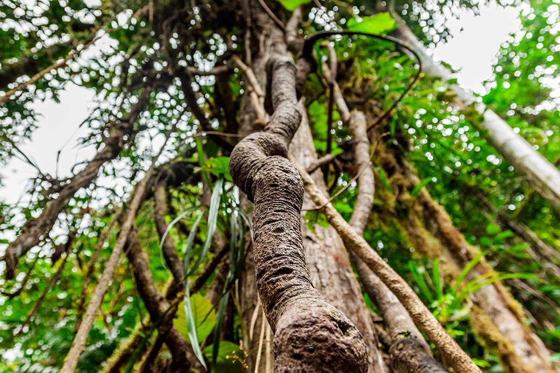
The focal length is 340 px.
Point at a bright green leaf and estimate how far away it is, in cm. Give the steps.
Position in the image: (373, 24)
Edge pixels: (348, 25), (395, 22)
Size in pixels = sqrt((395 - 348)^2 + (25 - 22)^2) = 47 px
True size: about 19.3 cm
Depth = focal length * true size / size in pixels = 340 * 19.3 / 47 = 139.6 cm
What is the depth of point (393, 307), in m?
0.771
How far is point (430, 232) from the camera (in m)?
1.491
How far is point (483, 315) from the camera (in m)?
1.215
